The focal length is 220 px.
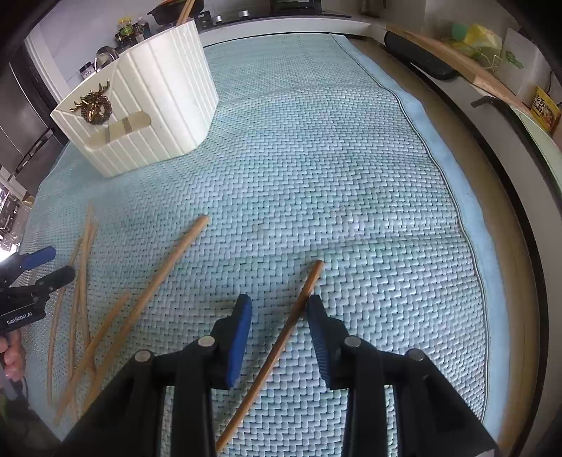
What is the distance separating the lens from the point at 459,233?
134mm

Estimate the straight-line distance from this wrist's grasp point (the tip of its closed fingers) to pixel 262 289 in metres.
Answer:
0.014

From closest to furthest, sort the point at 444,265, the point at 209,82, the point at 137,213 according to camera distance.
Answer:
the point at 444,265 → the point at 137,213 → the point at 209,82

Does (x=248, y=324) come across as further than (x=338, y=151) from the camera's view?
No

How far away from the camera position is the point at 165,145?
0.175 metres

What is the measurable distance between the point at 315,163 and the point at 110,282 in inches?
8.22

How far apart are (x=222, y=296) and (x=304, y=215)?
80 mm

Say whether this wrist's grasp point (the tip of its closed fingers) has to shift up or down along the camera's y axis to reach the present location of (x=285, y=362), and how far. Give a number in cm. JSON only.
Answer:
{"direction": "down", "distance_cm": 3.4}

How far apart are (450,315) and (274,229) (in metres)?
0.144

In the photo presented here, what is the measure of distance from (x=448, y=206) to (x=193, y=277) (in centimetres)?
21.4

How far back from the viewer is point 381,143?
17.7cm

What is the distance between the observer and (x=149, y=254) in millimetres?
153

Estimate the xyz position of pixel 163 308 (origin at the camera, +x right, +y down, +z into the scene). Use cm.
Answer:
(-8.2, 4.6, 13.4)

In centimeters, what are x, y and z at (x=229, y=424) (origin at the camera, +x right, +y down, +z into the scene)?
(-3.0, 11.4, 9.7)

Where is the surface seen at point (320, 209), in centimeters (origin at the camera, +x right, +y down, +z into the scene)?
(3.1, -2.5, 15.3)

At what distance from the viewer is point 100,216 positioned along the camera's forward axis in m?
0.179

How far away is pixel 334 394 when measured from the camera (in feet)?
0.336

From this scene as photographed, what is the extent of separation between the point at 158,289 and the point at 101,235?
0.347ft

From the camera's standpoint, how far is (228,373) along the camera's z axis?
62 millimetres

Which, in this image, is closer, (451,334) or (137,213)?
(451,334)

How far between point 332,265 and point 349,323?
0.038 meters

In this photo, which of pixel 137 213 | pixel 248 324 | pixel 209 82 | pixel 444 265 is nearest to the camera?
pixel 248 324

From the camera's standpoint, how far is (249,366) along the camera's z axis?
115 millimetres

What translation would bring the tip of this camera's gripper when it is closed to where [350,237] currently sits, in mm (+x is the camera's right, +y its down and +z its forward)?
(49, -40, 14)

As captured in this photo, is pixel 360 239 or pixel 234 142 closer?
pixel 360 239

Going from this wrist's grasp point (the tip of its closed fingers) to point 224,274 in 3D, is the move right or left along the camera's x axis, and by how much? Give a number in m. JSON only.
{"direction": "left", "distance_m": 0.037}

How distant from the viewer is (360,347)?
0.232 ft
